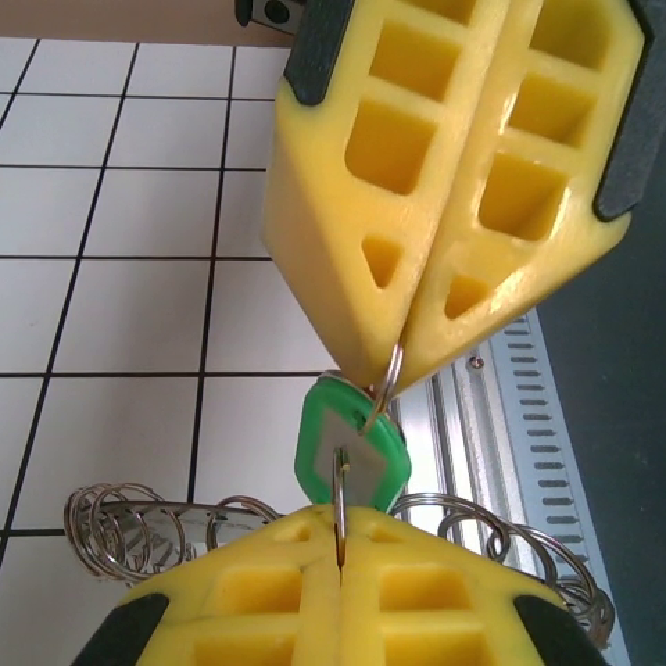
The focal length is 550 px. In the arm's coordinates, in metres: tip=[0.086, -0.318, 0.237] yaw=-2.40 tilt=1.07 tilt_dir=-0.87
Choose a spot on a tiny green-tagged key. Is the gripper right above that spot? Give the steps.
Tiny green-tagged key: pixel (337, 408)
Going straight down, the gripper lands at: (304, 653)
Error right in the image ≈ 0.000 m
Error up in the image ≈ 0.022 m
Image right, in the arm's axes = (cos(yaw), sin(yaw)) = (cos(-2.40), sin(-2.40)) = (-0.737, -0.675)
Image up, in the arm's axes = (-sin(yaw), cos(yaw)) = (0.675, -0.737)
Move = error right × image right + error up × image up = 0.000 × (-0.737, -0.675) + 0.022 × (0.675, -0.737) = (0.015, -0.016) m
New position = tip + move = (0.086, -0.318) + (0.015, -0.016) = (0.101, -0.334) m
Distance to move = √(0.015² + (-0.016)²) = 0.022 m
Lined up (within 0.02 m)? 0.022 ≥ 0.02, so no
